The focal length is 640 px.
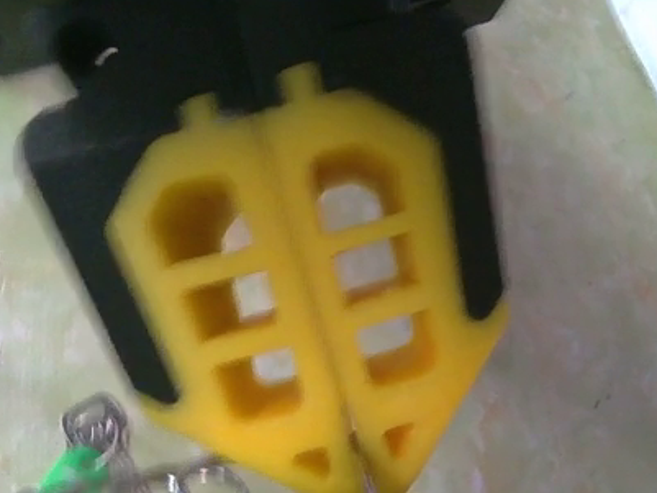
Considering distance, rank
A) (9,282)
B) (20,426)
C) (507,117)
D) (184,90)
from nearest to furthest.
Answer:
(184,90) < (20,426) < (9,282) < (507,117)

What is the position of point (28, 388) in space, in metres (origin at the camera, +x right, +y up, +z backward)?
(-0.132, -0.063, -0.288)

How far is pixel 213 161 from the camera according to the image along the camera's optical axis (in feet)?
0.241

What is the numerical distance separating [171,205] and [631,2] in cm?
42.9

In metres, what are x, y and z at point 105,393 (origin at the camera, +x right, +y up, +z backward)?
(-0.100, -0.067, -0.292)

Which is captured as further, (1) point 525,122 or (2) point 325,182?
(1) point 525,122

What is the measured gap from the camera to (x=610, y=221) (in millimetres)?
367

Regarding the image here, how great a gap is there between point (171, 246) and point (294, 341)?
0.019 meters

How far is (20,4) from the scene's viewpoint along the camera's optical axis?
0.075 metres

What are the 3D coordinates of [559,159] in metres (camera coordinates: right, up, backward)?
(0.140, 0.052, -0.379)

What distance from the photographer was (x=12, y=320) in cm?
29.9

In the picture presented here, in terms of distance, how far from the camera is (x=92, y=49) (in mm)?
77

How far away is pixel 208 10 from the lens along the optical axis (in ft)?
0.240

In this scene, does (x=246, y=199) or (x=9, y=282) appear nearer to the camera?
(x=246, y=199)

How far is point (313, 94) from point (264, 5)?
1.0 centimetres

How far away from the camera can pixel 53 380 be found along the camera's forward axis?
0.955ft

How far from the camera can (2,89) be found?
342 millimetres

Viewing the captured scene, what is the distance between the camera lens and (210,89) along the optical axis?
2.88 inches

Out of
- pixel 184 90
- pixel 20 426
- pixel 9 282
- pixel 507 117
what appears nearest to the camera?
pixel 184 90

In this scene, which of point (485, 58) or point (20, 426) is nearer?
point (20, 426)

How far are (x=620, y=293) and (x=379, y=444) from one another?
305mm

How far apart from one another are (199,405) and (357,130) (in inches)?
1.61
